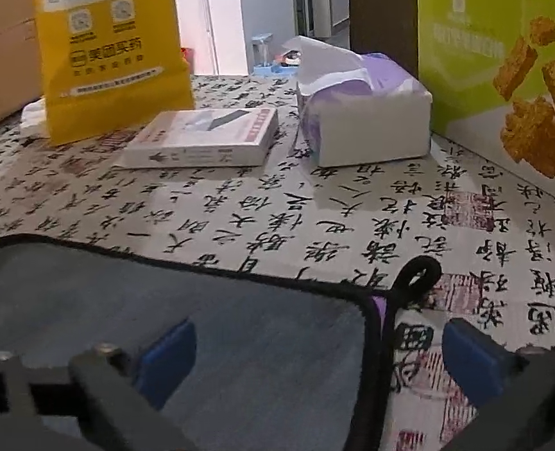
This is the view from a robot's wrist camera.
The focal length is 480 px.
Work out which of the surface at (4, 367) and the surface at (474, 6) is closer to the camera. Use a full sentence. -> Measured from the camera, the closer of the surface at (4, 367) and the surface at (474, 6) is the surface at (4, 367).
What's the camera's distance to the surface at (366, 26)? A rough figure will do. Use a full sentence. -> From the lens, the surface at (366, 26) is about 109cm away.
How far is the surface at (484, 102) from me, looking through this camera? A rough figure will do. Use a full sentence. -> The range from the camera to the surface at (484, 102) is 37cm.
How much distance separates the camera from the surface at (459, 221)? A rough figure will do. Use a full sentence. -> From the lens, the surface at (459, 221) is about 32cm away.
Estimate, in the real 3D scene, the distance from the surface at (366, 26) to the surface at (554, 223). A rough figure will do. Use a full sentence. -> The real-world distance between the surface at (366, 26) and the surface at (554, 223) is approximately 92cm.
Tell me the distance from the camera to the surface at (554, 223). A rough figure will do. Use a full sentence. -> From the lens, the surface at (554, 223) is about 30cm away.
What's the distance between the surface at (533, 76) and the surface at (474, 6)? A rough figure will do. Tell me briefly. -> Straight-line distance, the surface at (533, 76) to the surface at (474, 6): 8cm.
